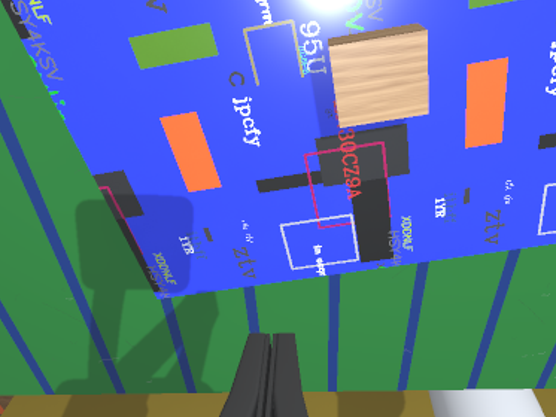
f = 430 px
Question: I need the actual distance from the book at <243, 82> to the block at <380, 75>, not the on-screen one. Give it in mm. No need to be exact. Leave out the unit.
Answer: 52

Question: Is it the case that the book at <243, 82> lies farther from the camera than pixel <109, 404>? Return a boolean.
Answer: False

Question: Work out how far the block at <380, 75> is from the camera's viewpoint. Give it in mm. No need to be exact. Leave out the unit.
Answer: 147

